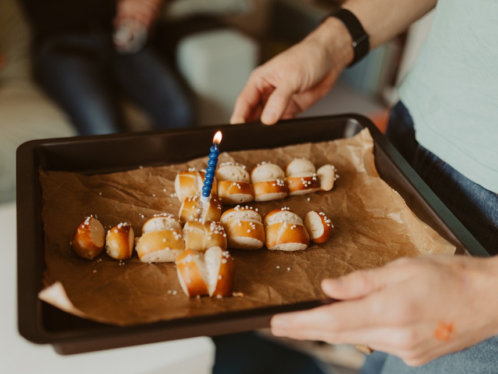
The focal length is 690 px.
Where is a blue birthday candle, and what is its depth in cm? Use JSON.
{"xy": [211, 168], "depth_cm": 62.4}
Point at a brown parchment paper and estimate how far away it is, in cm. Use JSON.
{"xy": [256, 270], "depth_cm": 63.1}
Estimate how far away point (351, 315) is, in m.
0.52
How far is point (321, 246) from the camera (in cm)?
66.1
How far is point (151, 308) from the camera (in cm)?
57.6
